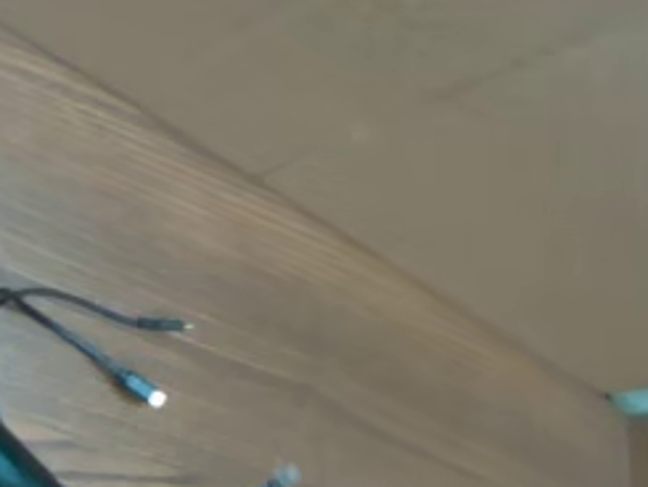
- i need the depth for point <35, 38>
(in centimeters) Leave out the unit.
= 56.7
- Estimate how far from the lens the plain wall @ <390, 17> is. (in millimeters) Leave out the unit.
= 555
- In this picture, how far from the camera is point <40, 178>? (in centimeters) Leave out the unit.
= 55.1
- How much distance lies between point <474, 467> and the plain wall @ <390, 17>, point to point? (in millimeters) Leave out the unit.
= 513
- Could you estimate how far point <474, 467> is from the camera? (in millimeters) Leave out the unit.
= 896
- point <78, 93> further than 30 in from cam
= Nope.
